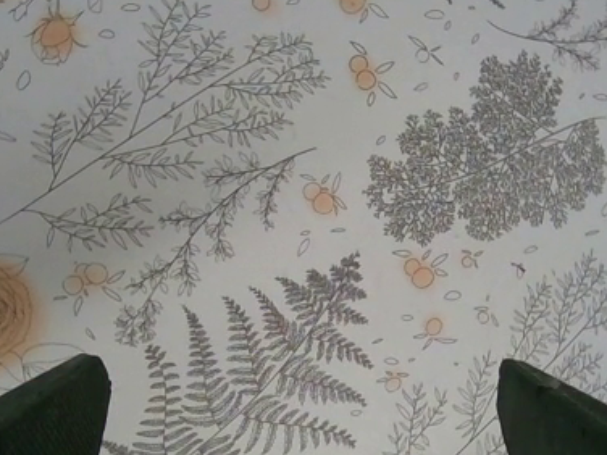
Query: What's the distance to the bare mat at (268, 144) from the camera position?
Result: about 11.4 in
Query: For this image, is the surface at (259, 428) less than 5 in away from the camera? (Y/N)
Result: N
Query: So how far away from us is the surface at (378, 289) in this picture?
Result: about 11.7 in
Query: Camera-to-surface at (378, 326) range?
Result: about 11.6 in
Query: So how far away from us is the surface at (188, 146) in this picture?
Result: about 11.0 in
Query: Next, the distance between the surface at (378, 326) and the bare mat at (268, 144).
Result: about 3.9 in
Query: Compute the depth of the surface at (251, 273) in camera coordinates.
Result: about 11.1 in
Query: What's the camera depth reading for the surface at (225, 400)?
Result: about 10.9 in
